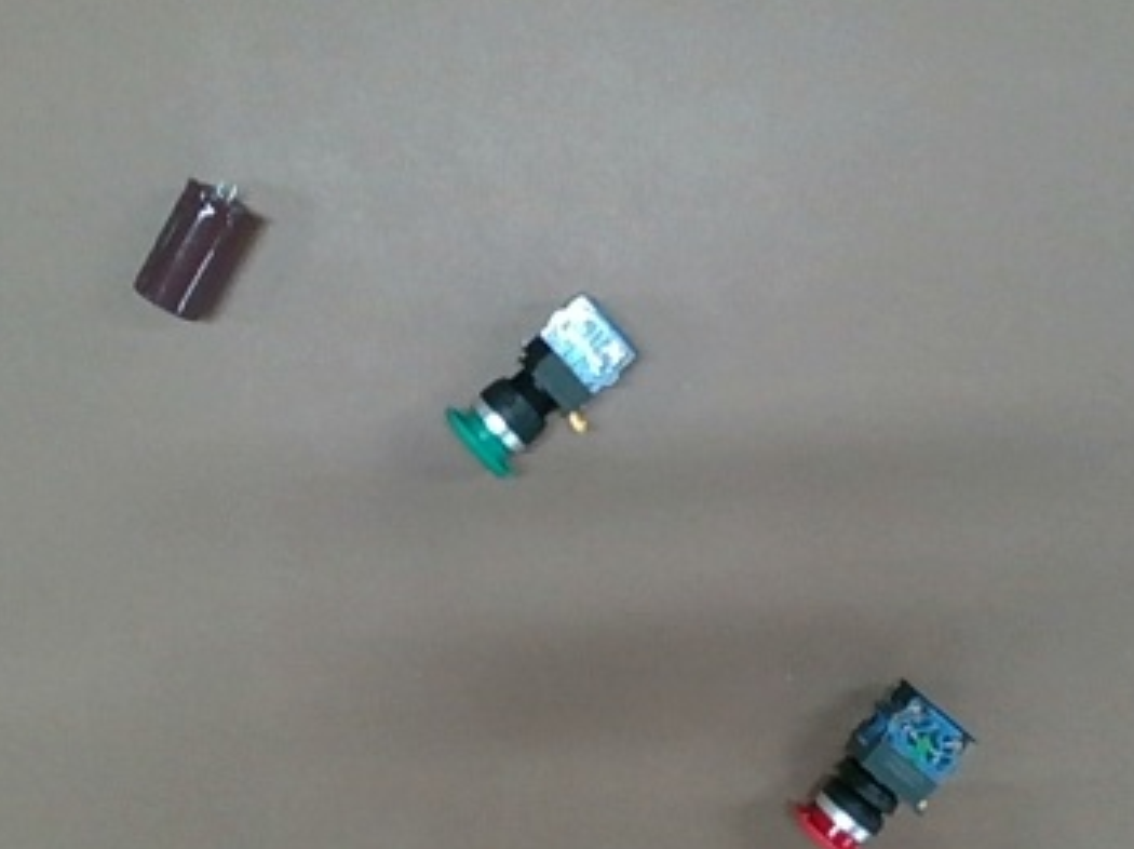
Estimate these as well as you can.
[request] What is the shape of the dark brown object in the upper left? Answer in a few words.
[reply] A cylinder
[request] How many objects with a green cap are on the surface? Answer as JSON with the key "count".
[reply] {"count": 1}
[request] Would you mind estimating how wide the dark cylinder at (199, 254) is? Give it in meters. Reply in plain English.
[reply] Side to side, the width of the dark cylinder at (199, 254) is about 0.034 meters.
[request] What is the true length of the dark cylinder at (199, 254), not its size in pixels? Give it in meters. Reply in plain English.
[reply] The estimated length of the dark cylinder at (199, 254) is 0.056 meters.
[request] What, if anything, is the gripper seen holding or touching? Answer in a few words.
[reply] Nothing; no gripper is visible
